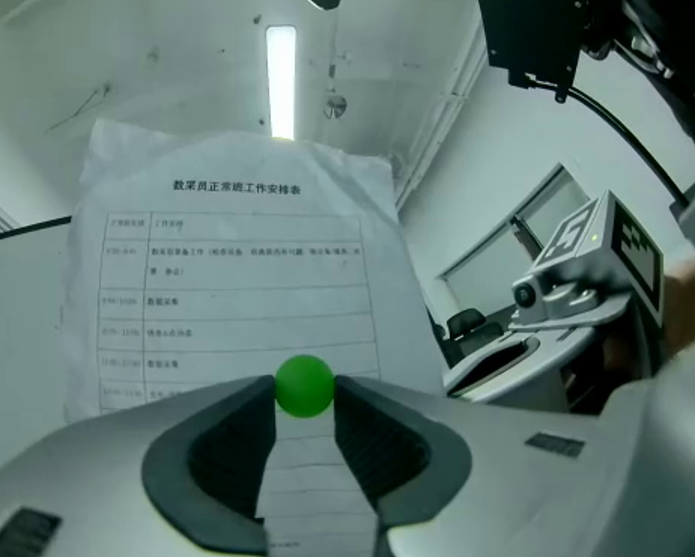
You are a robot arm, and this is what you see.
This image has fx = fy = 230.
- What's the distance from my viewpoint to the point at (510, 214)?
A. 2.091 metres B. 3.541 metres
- A.
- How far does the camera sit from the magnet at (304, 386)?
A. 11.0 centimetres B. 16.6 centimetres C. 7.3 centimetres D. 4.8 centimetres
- A.
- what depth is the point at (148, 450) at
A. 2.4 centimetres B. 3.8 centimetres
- B.
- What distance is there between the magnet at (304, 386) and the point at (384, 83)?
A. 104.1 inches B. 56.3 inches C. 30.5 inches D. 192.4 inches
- A.
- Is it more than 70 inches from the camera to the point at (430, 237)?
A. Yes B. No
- A.
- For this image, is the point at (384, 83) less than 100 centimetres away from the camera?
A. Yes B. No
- B.
